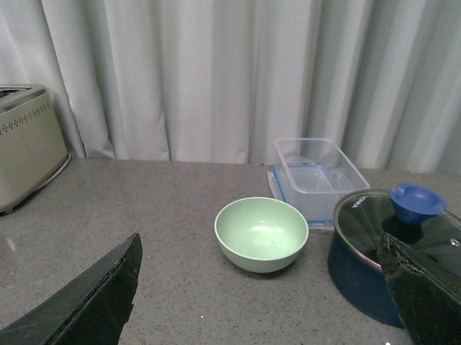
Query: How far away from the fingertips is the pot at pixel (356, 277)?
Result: 298 mm
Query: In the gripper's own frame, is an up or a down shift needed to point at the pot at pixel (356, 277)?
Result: down
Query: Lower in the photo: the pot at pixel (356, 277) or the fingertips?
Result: the pot at pixel (356, 277)
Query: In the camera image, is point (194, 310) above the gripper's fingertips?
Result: no
